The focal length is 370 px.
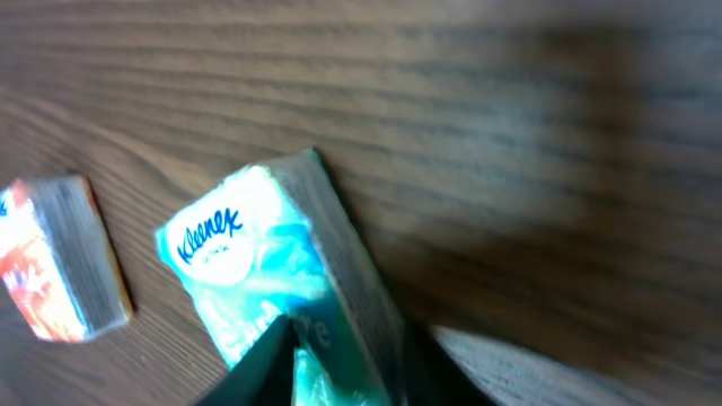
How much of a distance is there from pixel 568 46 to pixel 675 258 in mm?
48

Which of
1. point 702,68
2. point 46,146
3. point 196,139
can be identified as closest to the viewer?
point 702,68

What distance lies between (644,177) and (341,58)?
7.4 centimetres

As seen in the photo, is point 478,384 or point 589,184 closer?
point 589,184

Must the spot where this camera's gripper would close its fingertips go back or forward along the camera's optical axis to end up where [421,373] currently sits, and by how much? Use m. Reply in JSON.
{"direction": "back", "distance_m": 0.024}

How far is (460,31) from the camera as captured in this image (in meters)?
0.082

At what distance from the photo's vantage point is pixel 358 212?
0.348 ft

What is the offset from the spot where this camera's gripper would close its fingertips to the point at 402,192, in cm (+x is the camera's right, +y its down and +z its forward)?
(1.2, -3.7, 0.3)

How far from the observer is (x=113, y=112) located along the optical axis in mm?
150

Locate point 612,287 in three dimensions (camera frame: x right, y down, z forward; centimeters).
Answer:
(5.6, 1.9, 8.0)

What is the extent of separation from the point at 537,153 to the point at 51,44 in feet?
0.659

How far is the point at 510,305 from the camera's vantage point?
0.300 feet

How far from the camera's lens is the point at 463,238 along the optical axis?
93 mm

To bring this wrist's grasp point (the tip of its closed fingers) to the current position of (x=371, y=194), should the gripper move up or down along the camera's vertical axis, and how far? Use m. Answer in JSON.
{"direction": "up", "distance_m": 0.037}

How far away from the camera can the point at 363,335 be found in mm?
84

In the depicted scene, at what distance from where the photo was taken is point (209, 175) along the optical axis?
0.132m

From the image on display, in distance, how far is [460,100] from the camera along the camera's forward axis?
0.281 feet

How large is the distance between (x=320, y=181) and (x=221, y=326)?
0.154 feet

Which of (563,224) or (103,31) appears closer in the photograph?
(563,224)

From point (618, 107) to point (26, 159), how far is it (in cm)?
26.5

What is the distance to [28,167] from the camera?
19.9cm

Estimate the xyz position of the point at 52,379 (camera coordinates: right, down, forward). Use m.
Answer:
(-0.224, 0.131, 0.266)

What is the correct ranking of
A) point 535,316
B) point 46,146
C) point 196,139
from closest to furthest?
point 535,316, point 196,139, point 46,146

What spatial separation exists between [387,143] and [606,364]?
0.243 feet

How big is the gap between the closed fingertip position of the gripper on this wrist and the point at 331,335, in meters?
0.014

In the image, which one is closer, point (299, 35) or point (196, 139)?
point (299, 35)

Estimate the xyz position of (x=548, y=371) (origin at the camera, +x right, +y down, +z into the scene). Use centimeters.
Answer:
(4.8, 4.3, 9.1)
